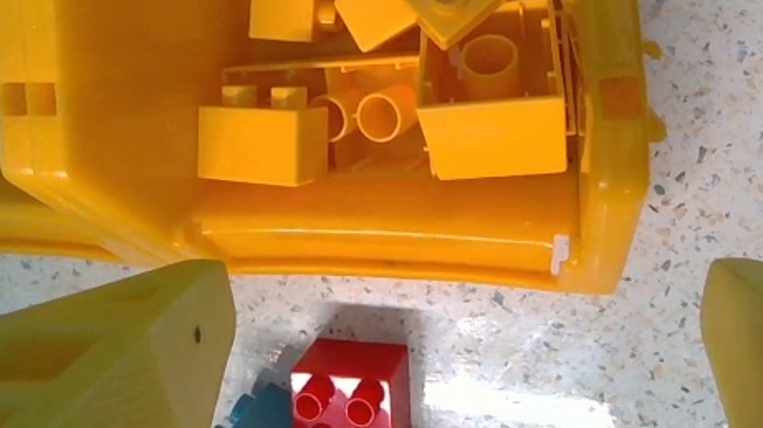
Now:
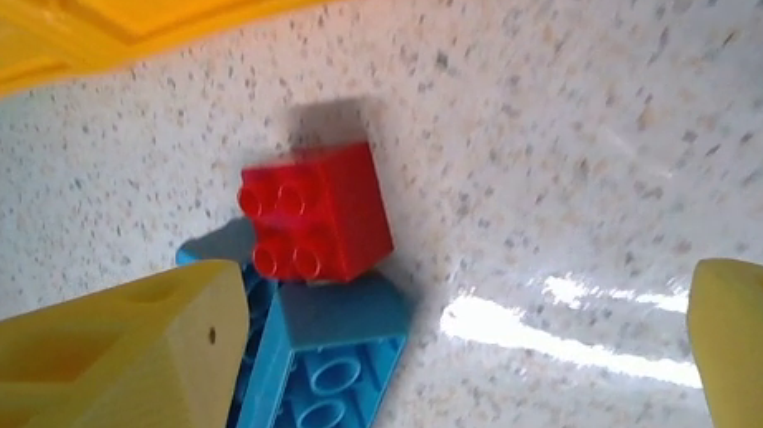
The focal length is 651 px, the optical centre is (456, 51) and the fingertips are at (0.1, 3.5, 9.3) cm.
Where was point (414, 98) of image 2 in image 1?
[463, 320]
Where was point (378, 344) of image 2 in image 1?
out of view
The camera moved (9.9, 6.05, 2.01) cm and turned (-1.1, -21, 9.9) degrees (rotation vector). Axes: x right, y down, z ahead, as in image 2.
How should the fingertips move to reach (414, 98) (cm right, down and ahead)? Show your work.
Match in image 1: (463, 320)
Lens distortion: small
Without the rotation = (463, 320) rotated by (1.1, 21, -9.9) degrees = (763, 301)
Parallax in x = 763 − 414 = 349 px
Pixels from centre = 763 − 456 = 307 px
Depth = (focal length × move right − pixels from centre × move ahead) ÷ parallax = (651 × 9.9 − 307 × 2.01) ÷ 349 = (6444.9 − 617.07) ÷ 349 = 5827.83 ÷ 349 = 16.7 cm
Right of the camera = (x − centre x) × depth ÷ focal length = (414 − 456) × 16.7 ÷ 651 = -1.1 cm
Down from the camera = (y − centre y) × depth ÷ focal length = (98 − 51) × 16.7 ÷ 651 = 1.2 cm
Offset = (right, down, depth) − fingertips = (-1.1, 1.2, 16.7) − (0.1, 3.5, 9.3) = (-1.2, -2.3, 7.4) cm
Would the fingertips close on that exact spot? no
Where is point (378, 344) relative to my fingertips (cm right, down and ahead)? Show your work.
Match in image 1: out of view, so can't triangulate
Depth by eye ≈ 17.4 cm
Right of the camera = (x − centre x) × depth ÷ focal length = (378 − 456) × 17.4 ÷ 651 = -2.1 cm
Down from the camera = (y − centre y) × depth ÷ focal length = (344 − 51) × 17.4 ÷ 651 = 7.8 cm
Offset = (right, down, depth) − fingertips = (-2.1, 7.8, 17.4) − (0.1, 3.5, 9.3) = (-2.2, 4.3, 8.1) cm
Would the fingertips close on that exact spot? no
